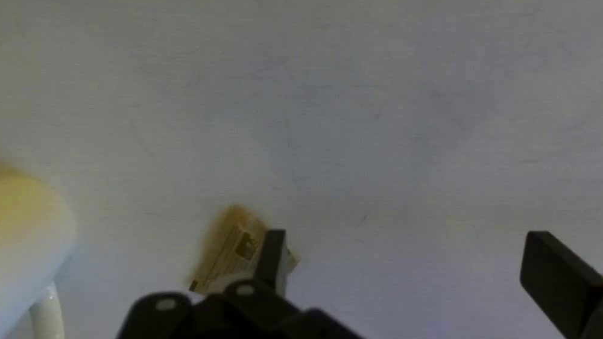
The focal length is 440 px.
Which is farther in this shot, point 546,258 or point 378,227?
point 378,227

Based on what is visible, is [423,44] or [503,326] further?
[503,326]

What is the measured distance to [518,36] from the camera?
0.23 meters

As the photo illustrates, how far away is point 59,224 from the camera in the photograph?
24.9 centimetres

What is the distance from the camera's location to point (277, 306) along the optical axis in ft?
0.35

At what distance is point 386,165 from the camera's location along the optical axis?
25.1 cm

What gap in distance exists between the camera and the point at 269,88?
0.24 metres

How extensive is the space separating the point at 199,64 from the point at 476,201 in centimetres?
17.5

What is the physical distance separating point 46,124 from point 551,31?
0.907 ft

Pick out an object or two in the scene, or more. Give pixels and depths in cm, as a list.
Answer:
- flat tan packet (231, 251): 26.4 cm

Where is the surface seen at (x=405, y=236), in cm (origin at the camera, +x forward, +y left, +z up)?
(26.2, -6.3, -4.1)

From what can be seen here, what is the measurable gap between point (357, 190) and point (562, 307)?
137mm

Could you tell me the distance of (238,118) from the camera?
0.25 meters

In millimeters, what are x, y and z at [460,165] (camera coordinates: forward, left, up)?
(250, -91, 2)

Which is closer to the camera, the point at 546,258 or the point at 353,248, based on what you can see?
the point at 546,258

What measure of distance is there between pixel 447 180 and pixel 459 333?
0.10m

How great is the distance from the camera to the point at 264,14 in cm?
23.3

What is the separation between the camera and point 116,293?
276mm
